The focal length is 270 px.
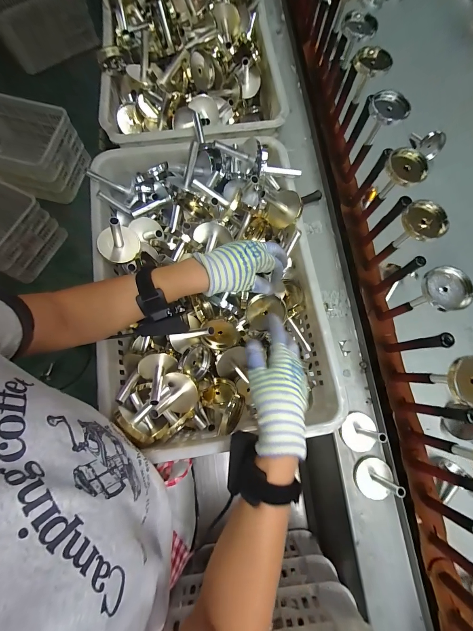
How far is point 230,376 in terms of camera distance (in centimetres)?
47.6

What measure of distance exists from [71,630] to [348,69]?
874 millimetres

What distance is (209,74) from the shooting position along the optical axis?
56.4cm

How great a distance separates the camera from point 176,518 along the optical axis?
0.378 metres

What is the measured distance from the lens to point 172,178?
1.558 feet

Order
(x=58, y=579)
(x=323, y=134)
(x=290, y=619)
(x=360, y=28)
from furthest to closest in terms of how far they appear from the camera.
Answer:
1. (x=323, y=134)
2. (x=360, y=28)
3. (x=290, y=619)
4. (x=58, y=579)

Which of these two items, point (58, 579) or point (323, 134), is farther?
point (323, 134)

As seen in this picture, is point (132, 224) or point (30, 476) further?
point (132, 224)

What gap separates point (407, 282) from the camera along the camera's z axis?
556 millimetres

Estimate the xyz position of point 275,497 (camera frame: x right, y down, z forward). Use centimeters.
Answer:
(4.0, 19.0, 28.3)

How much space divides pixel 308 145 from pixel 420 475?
72.0cm

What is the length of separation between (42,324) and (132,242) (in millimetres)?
191

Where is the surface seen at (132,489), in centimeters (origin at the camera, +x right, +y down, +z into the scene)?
(-9.8, 16.4, 25.7)

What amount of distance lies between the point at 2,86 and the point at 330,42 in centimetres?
234.8

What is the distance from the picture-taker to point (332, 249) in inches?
23.22

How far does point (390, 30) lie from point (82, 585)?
54.67 inches

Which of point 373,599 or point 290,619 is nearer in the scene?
point 290,619

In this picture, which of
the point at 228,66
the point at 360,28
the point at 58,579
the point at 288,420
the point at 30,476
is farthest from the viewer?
the point at 228,66

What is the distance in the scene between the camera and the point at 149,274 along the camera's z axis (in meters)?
0.368

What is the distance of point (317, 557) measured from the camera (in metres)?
0.497

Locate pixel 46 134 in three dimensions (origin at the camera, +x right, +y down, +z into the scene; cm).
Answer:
(-109.9, -104.5, 156.9)

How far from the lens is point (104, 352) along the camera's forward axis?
15.93 inches

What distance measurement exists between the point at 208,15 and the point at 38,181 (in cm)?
129.3
